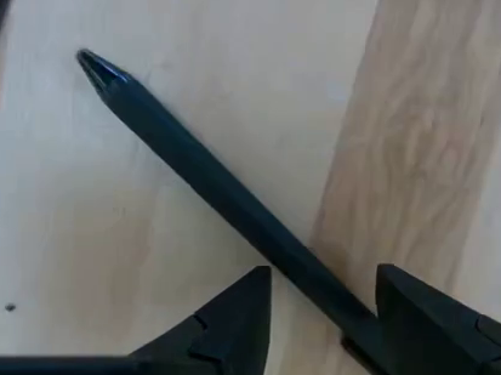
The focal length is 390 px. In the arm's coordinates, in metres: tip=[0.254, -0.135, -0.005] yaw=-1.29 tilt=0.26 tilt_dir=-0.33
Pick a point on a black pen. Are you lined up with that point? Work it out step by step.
Black pen: pixel (178, 152)
Where the gripper would land: (323, 281)
Error right in the image ≈ -0.039 m
Error up in the image ≈ 0.036 m
Image right, in the arm's axes = (cos(yaw), sin(yaw)) = (cos(-1.29), sin(-1.29)) = (0.277, -0.961)
Image up, in the arm's axes = (-sin(yaw), cos(yaw)) = (0.961, 0.277)
Move = error right × image right + error up × image up = -0.039 × (0.277, -0.961) + 0.036 × (0.961, 0.277) = (0.024, 0.047) m
Target = tip + move = (0.254, -0.135) + (0.024, 0.047) = (0.278, -0.088) m
Length of the move = √(0.024² + 0.047²) = 0.053 m
Lined up (within 0.02 m)? 0.053 ≥ 0.02, so no
